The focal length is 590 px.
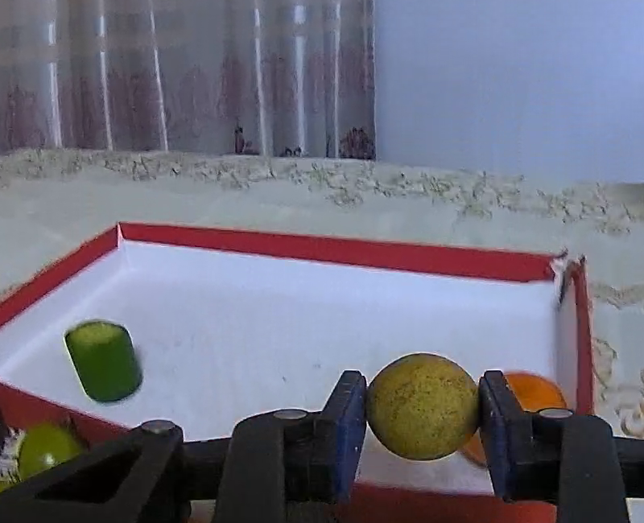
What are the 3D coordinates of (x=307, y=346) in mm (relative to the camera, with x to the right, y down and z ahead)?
(-8, 47, 334)

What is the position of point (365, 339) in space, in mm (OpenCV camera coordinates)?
(24, 43, 336)

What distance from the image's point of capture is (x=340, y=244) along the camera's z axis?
1.258ft

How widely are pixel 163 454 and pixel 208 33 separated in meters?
1.123

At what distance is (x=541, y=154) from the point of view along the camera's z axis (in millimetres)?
1109

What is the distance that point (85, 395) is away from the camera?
0.300 meters

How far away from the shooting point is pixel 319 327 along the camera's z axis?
1.152ft

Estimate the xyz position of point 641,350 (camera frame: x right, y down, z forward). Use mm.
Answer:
(182, 53, 309)

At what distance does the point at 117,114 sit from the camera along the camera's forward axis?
1.072m

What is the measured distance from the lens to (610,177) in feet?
3.329

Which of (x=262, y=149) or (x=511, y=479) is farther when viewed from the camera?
(x=262, y=149)

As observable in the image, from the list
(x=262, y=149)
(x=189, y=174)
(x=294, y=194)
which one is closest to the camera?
(x=294, y=194)

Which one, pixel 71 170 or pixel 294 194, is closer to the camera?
pixel 294 194

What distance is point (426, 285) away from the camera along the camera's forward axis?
1.202 feet

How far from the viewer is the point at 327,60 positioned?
1332mm

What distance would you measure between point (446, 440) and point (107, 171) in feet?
2.085

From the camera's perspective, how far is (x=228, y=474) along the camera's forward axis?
80 mm

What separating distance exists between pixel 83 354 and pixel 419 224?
30.8cm

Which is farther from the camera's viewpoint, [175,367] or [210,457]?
[175,367]

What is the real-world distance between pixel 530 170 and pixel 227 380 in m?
0.979

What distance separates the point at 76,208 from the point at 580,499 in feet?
1.915

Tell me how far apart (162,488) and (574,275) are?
299mm

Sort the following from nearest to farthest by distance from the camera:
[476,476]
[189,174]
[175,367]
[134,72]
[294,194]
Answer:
[476,476]
[175,367]
[294,194]
[189,174]
[134,72]
